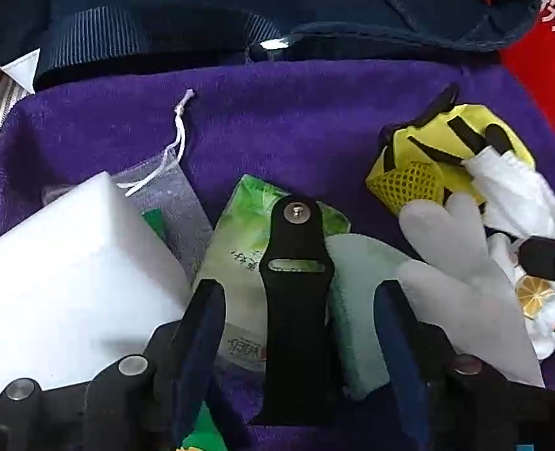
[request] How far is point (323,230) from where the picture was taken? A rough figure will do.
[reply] 0.16 m
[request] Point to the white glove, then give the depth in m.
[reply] (460,289), 0.13 m
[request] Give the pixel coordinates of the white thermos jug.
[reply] white thermos jug not found
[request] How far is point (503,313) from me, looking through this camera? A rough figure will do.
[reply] 0.12 m
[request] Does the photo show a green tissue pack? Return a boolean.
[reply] true
